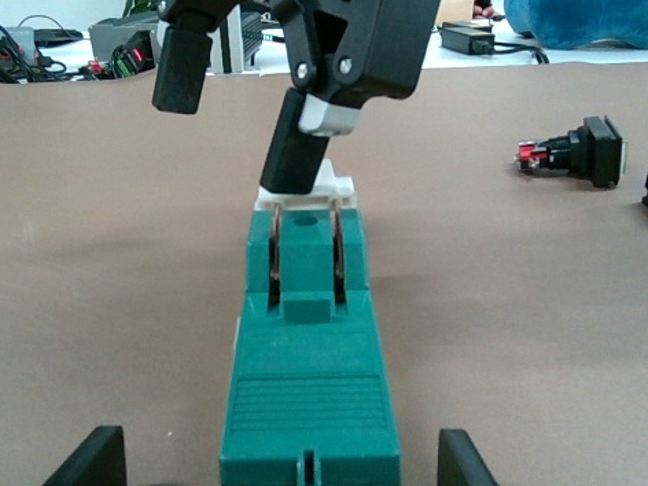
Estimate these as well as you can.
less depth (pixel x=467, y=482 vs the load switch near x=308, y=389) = Pixel x=467, y=482.
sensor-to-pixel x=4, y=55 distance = 0.728 m.
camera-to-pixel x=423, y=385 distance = 0.184 m.
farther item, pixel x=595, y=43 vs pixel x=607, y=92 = Pixel x=595, y=43.
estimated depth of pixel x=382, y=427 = 0.129 m.
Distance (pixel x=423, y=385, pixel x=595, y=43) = 0.931 m.
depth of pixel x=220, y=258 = 0.265 m.
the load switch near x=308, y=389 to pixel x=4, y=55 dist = 0.790 m.
